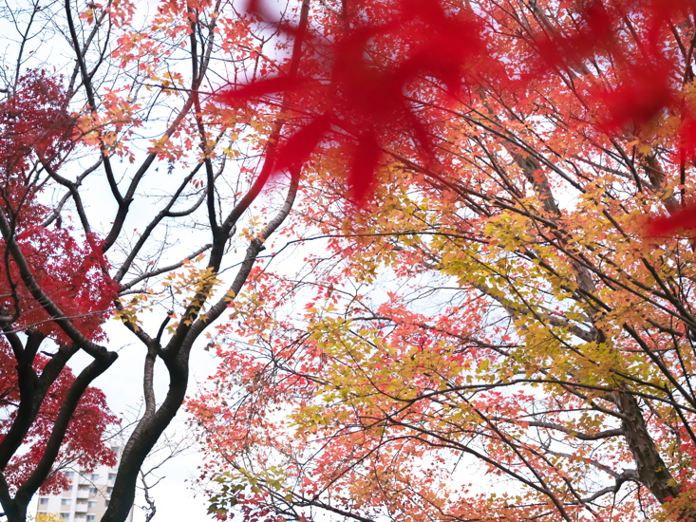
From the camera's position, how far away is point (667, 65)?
15.6ft

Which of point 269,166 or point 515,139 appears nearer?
point 515,139

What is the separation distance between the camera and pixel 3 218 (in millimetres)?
5769

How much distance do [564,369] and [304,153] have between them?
295 centimetres

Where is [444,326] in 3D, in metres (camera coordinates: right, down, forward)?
(1.07, 0.71, 7.35)

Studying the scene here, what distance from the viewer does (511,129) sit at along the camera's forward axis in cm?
537

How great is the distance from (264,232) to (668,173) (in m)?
4.36

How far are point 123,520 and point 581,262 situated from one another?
214 inches

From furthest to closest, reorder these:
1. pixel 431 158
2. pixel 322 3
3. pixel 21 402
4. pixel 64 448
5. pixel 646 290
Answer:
pixel 64 448 → pixel 21 402 → pixel 322 3 → pixel 431 158 → pixel 646 290

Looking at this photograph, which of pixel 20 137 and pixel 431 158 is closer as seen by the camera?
pixel 431 158

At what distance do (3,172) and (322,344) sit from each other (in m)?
5.14

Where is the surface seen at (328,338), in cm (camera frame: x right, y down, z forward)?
(-15, 60, 528)

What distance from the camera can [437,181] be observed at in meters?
5.35

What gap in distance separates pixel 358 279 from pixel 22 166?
489cm

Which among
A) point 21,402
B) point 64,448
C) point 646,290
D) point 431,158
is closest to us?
point 646,290

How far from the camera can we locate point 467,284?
5.85 metres

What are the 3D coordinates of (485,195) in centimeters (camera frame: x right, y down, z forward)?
(107, -51, 518)

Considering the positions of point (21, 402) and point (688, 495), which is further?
point (21, 402)

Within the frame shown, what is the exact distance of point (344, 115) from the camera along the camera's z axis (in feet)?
16.6

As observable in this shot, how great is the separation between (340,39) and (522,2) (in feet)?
4.81

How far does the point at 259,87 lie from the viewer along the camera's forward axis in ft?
19.3

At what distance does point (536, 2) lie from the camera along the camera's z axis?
16.0 ft

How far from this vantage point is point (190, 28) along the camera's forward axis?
24.2 ft
